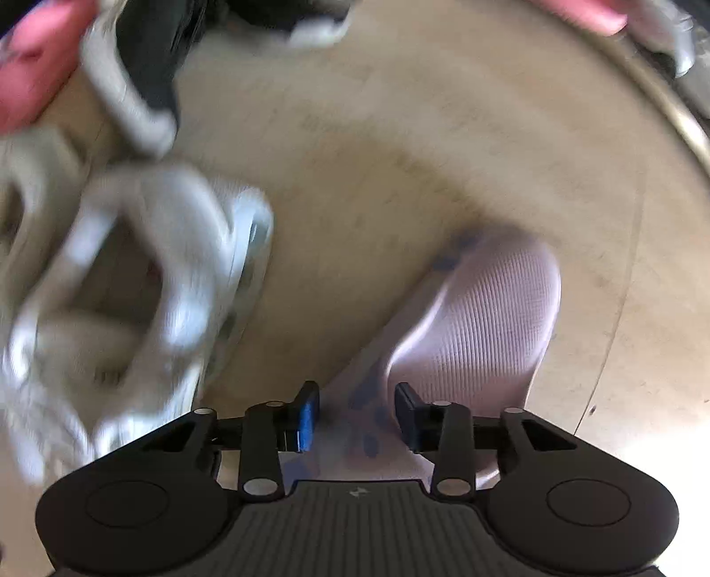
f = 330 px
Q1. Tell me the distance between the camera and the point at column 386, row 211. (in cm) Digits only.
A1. 18.5

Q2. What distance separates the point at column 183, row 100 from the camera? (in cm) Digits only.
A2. 16.7

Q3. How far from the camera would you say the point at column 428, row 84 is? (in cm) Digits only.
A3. 18.4

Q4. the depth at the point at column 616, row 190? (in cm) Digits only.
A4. 20.2

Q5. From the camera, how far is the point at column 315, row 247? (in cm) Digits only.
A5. 18.2

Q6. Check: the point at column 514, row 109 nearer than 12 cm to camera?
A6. Nope

